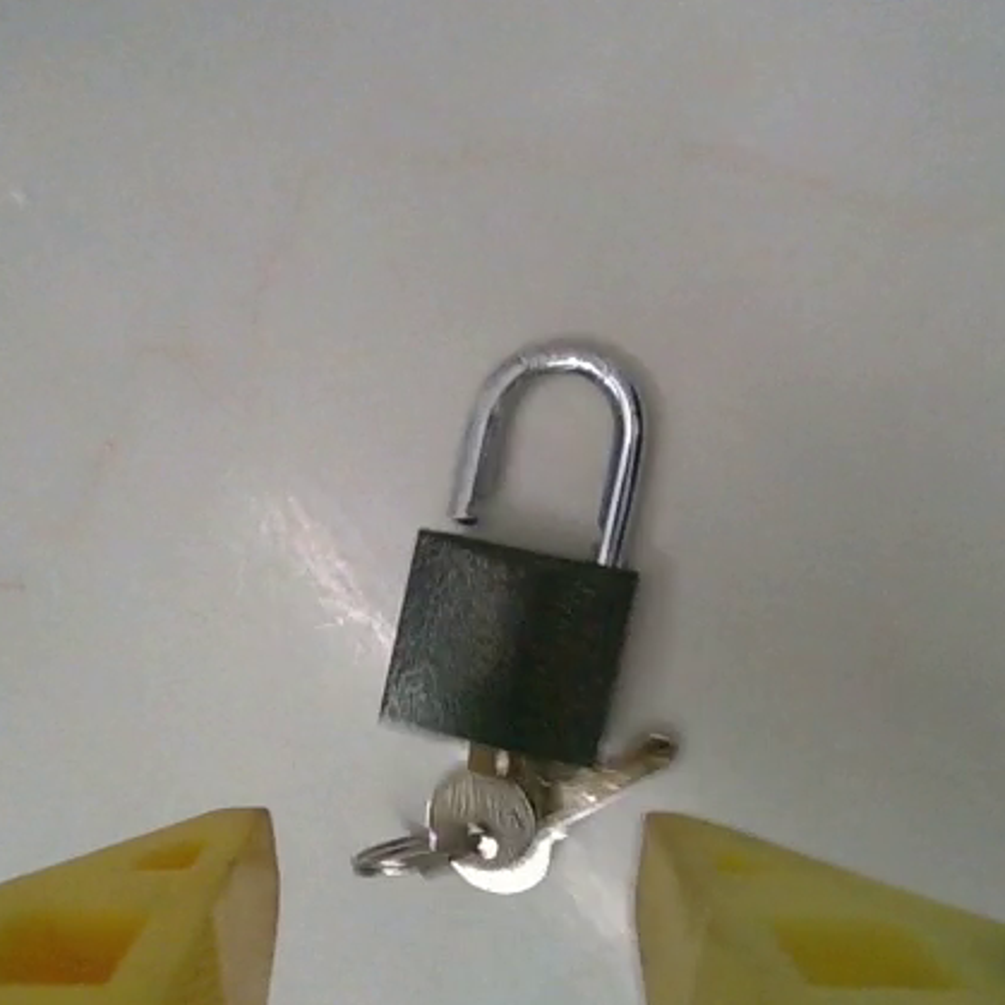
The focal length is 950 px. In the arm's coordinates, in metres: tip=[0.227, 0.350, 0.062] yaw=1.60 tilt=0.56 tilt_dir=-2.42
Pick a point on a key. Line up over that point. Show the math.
Key: at (485, 821)
Where the gripper would land: (564, 747)
Error right in the picture ~ -0.013 m
Error up in the picture ~ -0.015 m
Picture right, in the arm's axes = (cos(yaw), sin(yaw)) = (cos(1.60), sin(1.60)) = (-0.029, 1.000)
Picture up, in the arm's axes = (-sin(yaw), cos(yaw)) = (-1.000, -0.029)
Move = error right * picture right + error up * picture up = -0.013 * (-0.029, 1.000) + (-0.015) * (-1.000, -0.029) = (0.015, -0.013) m
Goal = tip + move = (0.227, 0.350) + (0.015, -0.013) = (0.242, 0.337) m
Distance to move = sqrt(0.015**2 + (-0.013)**2) = 0.01985 m
Lined up before moving (within 0.02 m)? 0.01985 < 0.02, so yes
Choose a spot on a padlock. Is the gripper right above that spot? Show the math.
Padlock: at (514, 641)
Where the gripper would land: (564, 747)
Error right in the picture ~ -0.007 m
Error up in the picture ~ 0.015 m
Picture right, in the arm's axes = (cos(yaw), sin(yaw)) = (cos(1.60), sin(1.60)) = (-0.029, 1.000)
Picture up, in the arm's axes = (-sin(yaw), cos(yaw)) = (-1.000, -0.029)
Move = error right * picture right + error up * picture up = -0.007 * (-0.029, 1.000) + 0.015 * (-1.000, -0.029) = (-0.015, -0.007) m
Goal = tip + move = (0.227, 0.350) + (-0.015, -0.007) = (0.212, 0.343) m
Distance to move = sqrt((-0.015)**2 + (-0.007)**2) = 0.017 m
Lined up (within 0.02 m)? 0.017 < 0.02, so yes
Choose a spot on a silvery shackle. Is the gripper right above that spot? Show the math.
Silvery shackle: at (557, 437)
Where the gripper would land: (564, 747)
Error right in the picture ~ -0.004 m
Error up in the picture ~ 0.044 m
Picture right, in the arm's axes = (cos(yaw), sin(yaw)) = (cos(1.60), sin(1.60)) = (-0.029, 1.000)
Picture up, in the arm's axes = (-sin(yaw), cos(yaw)) = (-1.000, -0.029)
Move = error right * picture right + error up * picture up = -0.004 * (-0.029, 1.000) + 0.044 * (-1.000, -0.029) = (-0.044, -0.005) m
Goal = tip + move = (0.227, 0.350) + (-0.044, -0.005) = (0.183, 0.345) m
Distance to move = sqrt((-0.044)**2 + (-0.005)**2) = 0.044 m
Lined up (within 0.02 m)? 0.044 >= 0.02, so no
